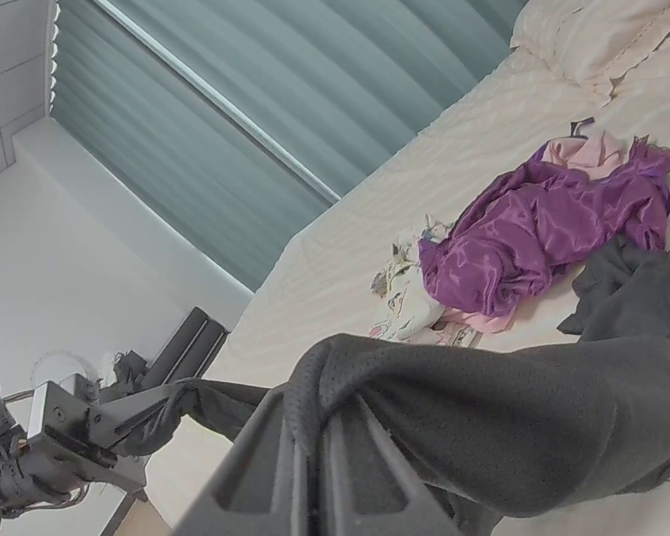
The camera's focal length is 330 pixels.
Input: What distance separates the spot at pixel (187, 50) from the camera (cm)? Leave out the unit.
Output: 157.3
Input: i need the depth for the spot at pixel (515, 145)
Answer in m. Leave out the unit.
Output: 0.609
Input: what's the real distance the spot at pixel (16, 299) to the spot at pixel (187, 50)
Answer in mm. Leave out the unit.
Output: 2464
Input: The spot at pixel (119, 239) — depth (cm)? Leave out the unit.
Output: 258.0
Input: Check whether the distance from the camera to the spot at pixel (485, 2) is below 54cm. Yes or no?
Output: no
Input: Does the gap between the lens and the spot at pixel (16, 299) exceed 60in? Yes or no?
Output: yes
